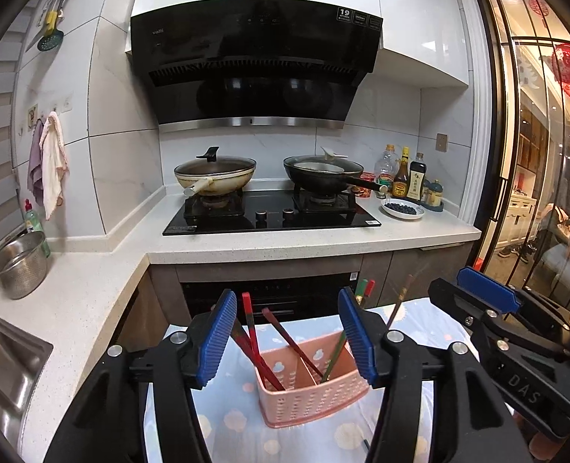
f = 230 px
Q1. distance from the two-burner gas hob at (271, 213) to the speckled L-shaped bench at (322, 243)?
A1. They're about 25.9 centimetres apart.

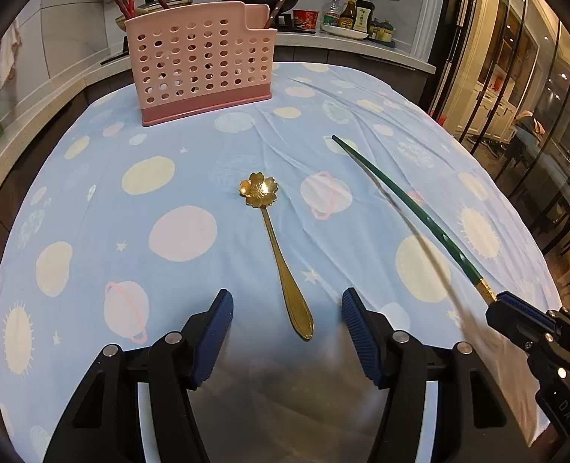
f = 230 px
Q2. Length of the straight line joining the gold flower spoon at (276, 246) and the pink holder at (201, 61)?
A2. 23.2 centimetres

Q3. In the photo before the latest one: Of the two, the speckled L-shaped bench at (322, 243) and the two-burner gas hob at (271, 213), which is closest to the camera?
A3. The speckled L-shaped bench is in front.

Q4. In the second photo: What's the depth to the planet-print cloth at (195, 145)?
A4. Roughly 20.5 centimetres from the viewpoint.

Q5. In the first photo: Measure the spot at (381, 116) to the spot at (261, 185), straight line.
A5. 76.2 centimetres

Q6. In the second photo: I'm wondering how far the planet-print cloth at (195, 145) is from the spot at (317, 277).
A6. Somewhere around 17.0 centimetres.

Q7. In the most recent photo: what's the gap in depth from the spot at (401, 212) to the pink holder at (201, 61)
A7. Just about 2.6 centimetres.

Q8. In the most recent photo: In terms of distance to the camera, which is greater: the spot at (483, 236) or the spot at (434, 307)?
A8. The spot at (483, 236) lies farther out.

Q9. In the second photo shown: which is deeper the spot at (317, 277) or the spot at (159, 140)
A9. The spot at (159, 140), I'd say.

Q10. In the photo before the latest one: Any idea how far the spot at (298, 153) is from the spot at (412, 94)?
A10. My estimate is 80.1 centimetres.

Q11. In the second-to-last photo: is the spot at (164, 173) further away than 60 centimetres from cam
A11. Yep

